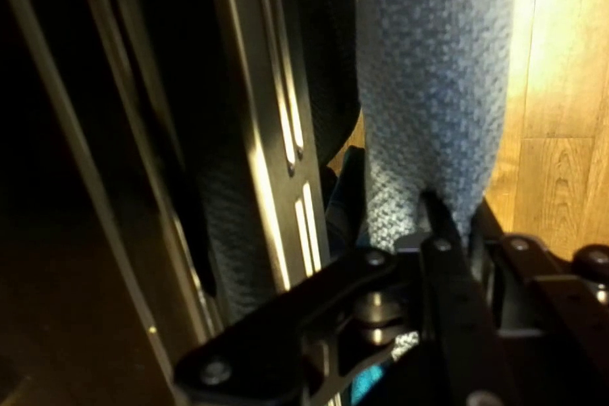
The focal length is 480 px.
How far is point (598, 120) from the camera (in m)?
1.024
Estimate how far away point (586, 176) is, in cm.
109.2
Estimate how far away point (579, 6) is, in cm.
91.7
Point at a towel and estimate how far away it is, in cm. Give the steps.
Location: (435, 63)
Endpoints: (359, 97), (505, 97)
Apparent size = 505 - 359 = 146 px
True size ≈ 4.7 cm
Depth = focal length × true size / apparent size = 480 × 4.7 / 146 = 15.5 cm
